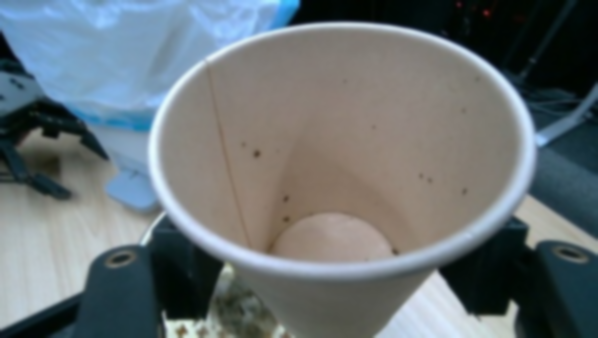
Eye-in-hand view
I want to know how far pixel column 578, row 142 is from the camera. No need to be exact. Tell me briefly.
Close to 151 centimetres.
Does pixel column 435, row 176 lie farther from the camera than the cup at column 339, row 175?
no
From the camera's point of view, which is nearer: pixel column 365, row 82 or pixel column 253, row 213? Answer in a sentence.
Pixel column 365, row 82 is the nearer one.
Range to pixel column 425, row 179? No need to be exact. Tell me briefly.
Depth: 10 centimetres.
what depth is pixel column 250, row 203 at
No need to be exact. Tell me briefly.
Depth: 12 centimetres.
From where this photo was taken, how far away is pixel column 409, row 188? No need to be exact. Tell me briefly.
Roughly 11 centimetres from the viewpoint.
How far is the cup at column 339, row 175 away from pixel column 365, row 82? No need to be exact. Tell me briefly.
6 centimetres or so.
